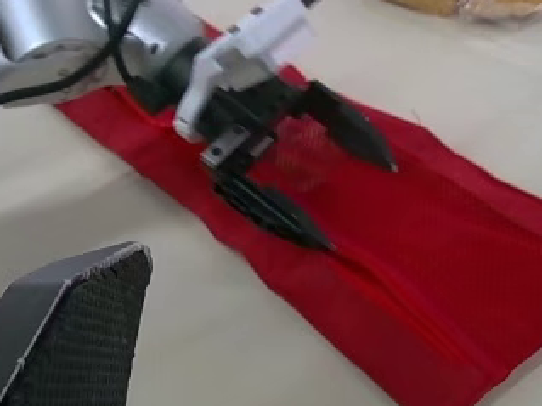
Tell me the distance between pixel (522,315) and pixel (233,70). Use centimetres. roughly 20.6 centimetres
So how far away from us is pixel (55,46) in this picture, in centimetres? roughly 37.1 centimetres
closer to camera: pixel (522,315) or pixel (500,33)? pixel (522,315)
